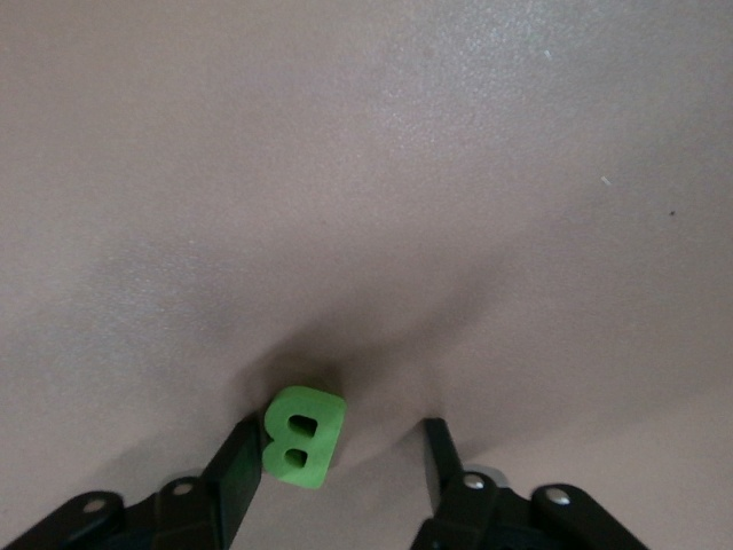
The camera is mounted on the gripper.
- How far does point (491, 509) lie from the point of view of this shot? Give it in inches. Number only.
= 4.0
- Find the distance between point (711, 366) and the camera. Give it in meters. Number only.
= 0.148
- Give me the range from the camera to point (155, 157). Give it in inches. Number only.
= 5.4
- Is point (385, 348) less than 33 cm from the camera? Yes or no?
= yes
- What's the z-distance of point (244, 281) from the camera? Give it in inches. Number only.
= 5.7
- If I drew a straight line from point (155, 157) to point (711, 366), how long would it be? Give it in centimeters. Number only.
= 19.5
